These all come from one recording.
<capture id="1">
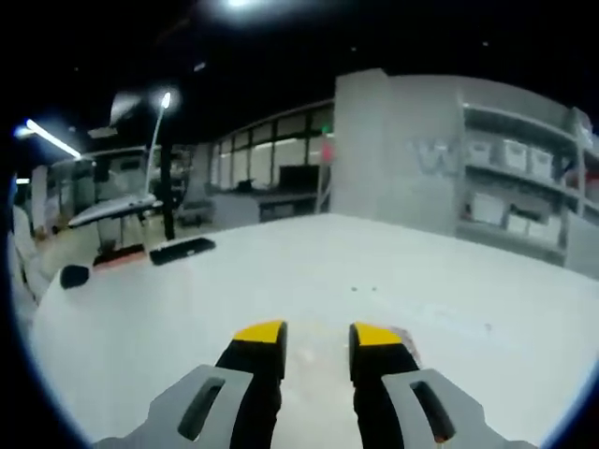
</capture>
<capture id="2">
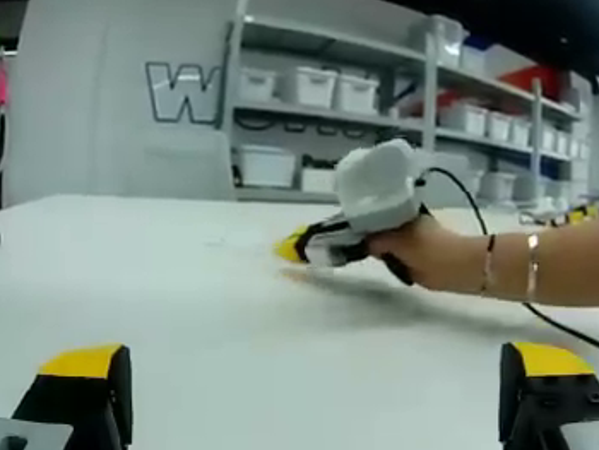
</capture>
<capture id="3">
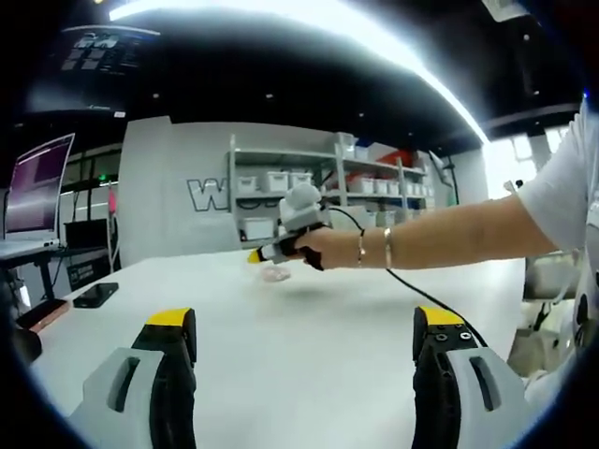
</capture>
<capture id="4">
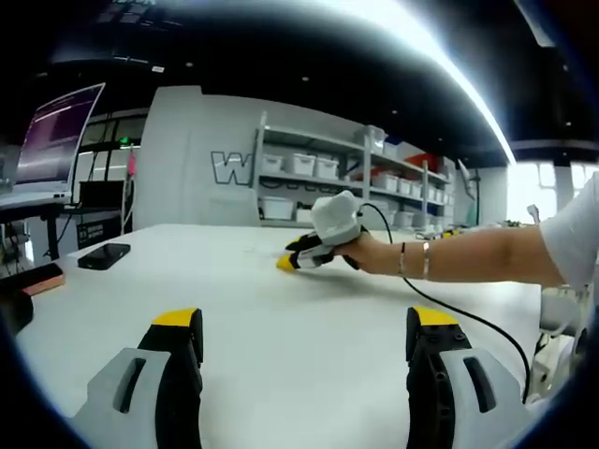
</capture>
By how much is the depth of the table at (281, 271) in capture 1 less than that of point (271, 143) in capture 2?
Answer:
2.91 m
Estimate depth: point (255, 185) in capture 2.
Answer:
2.84 m
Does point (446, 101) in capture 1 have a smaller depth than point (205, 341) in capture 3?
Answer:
no
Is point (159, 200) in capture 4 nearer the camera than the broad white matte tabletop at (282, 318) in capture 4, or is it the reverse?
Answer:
the broad white matte tabletop at (282, 318) in capture 4
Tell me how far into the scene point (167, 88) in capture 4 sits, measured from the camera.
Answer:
2.20 m
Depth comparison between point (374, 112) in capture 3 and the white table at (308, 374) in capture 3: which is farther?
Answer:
point (374, 112) in capture 3
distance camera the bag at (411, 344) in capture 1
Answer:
0.17 m
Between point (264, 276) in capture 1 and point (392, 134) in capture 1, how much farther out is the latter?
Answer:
1.78 m
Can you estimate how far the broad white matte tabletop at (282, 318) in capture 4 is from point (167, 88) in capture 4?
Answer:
3.94 m
